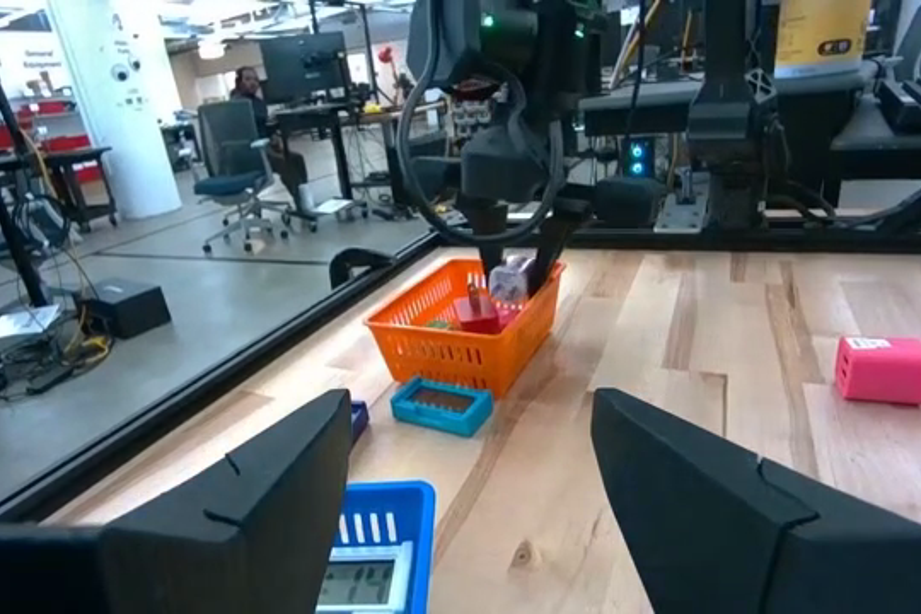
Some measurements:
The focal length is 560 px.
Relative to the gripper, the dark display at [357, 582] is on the left.
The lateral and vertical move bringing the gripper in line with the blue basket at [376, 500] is 1.2 inches to the left and 4.0 inches down.
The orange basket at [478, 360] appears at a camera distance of 15.0 inches.
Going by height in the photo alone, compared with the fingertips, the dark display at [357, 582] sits lower.
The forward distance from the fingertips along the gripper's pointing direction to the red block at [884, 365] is 7.7 inches.
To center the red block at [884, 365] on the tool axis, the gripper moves 10.2 inches to the right and 3.3 inches down.
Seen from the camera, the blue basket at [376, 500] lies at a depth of 9.4 inches.
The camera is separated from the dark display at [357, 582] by 8.7 inches.
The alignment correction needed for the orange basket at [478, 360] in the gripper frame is 1.0 inches to the right and 4.2 inches down.
